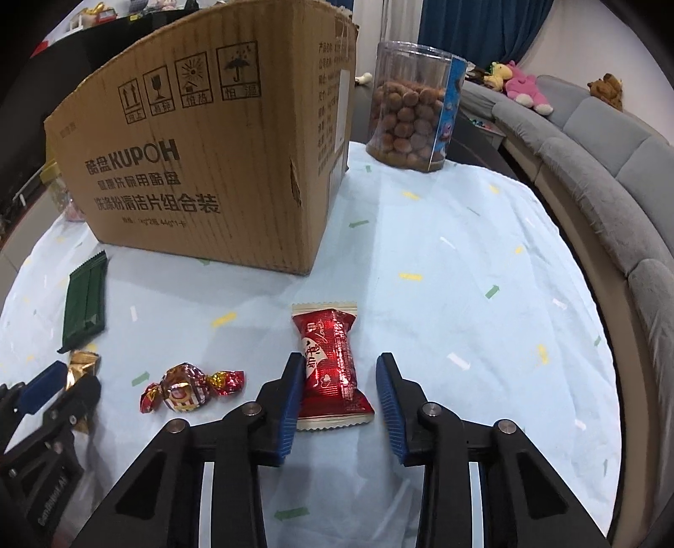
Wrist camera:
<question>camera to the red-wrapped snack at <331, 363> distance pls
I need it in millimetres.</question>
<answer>It's about 112 mm away.</answer>
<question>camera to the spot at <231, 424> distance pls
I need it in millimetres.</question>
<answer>It's about 68 mm away.</answer>
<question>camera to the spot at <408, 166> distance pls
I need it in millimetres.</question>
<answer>It's about 251 mm away.</answer>
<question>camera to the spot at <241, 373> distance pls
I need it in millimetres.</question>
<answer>It's about 118 mm away.</answer>
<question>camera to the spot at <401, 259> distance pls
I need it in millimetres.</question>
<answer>It's about 173 mm away.</answer>
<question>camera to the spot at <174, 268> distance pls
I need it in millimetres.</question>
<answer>It's about 161 mm away.</answer>
